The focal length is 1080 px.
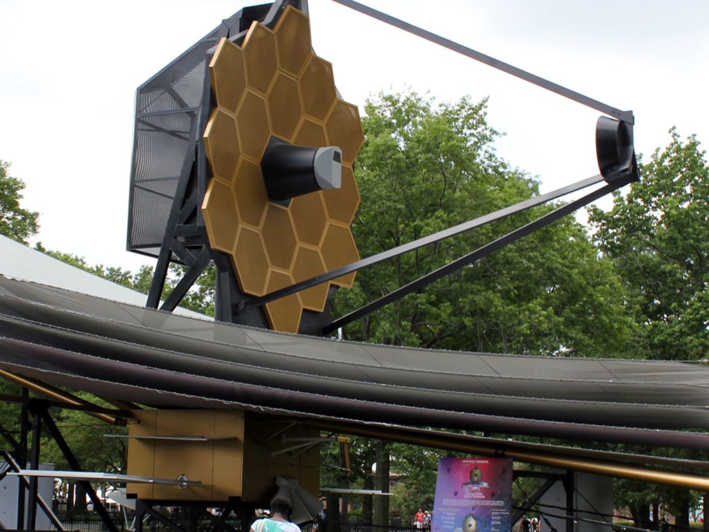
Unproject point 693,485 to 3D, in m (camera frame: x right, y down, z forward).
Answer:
(5.07, 3.29, 16.46)

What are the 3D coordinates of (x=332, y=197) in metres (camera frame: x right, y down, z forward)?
(-0.49, -1.52, 24.01)

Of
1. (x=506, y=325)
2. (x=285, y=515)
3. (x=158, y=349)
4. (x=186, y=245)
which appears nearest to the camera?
(x=285, y=515)

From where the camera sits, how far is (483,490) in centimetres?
1729

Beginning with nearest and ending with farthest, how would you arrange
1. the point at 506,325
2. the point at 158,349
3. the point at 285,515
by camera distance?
the point at 285,515 → the point at 158,349 → the point at 506,325

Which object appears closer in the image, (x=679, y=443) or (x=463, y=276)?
(x=679, y=443)

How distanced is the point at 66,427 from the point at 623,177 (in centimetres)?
3947

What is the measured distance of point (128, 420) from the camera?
21267 millimetres

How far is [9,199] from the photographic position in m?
45.3

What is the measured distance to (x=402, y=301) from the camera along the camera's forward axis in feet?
118

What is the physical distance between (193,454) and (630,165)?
921 cm

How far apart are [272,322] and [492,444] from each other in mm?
5546

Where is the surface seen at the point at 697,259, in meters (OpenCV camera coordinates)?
(14.97, -0.26, 48.35)

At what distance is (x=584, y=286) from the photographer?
123 ft

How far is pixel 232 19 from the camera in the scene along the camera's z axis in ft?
74.3

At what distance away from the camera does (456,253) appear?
37.4m

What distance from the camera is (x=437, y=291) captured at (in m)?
36.8

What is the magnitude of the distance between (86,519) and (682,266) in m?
28.0

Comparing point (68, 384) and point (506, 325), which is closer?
point (68, 384)

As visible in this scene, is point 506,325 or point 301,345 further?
point 506,325

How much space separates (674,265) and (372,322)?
17.2 meters

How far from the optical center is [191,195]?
829 inches

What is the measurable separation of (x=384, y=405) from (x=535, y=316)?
17.9 meters
